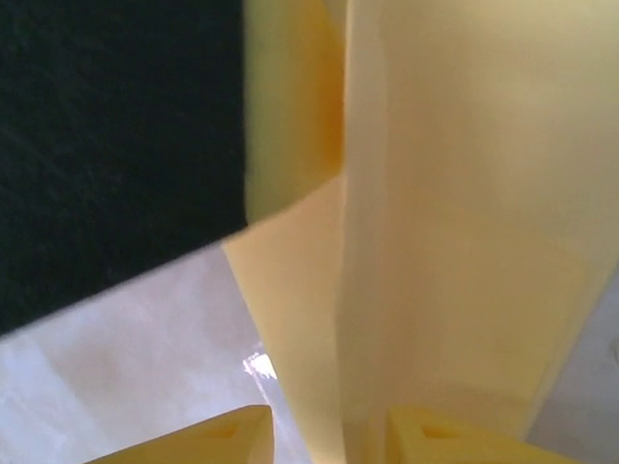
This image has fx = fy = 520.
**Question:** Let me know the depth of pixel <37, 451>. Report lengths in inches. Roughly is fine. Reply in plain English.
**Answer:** Relative to the camera, pixel <37, 451> sits at a depth of 6 inches.

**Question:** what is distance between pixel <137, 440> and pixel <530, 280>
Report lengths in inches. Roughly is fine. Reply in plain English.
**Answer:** Straight-line distance, pixel <137, 440> to pixel <530, 280>: 4 inches.

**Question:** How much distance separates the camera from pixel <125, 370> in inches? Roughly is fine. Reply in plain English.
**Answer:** Pixel <125, 370> sits 5 inches from the camera.

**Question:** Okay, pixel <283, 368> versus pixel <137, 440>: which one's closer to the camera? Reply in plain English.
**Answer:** Weighing pixel <283, 368> against pixel <137, 440> for camera distance, the nearer is pixel <283, 368>.

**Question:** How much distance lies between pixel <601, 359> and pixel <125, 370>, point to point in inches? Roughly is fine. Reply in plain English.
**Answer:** The actual distance between pixel <601, 359> and pixel <125, 370> is close to 4 inches.

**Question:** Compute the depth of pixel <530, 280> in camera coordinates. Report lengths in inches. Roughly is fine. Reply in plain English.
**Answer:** The camera sees pixel <530, 280> at a depth of 3 inches.

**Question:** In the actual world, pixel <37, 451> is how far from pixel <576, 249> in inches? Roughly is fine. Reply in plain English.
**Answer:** In the real scene, pixel <37, 451> and pixel <576, 249> are separated by 6 inches, point to point.

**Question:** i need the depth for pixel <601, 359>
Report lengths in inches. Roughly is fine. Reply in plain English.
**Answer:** The distance from the camera to pixel <601, 359> is 3 inches.

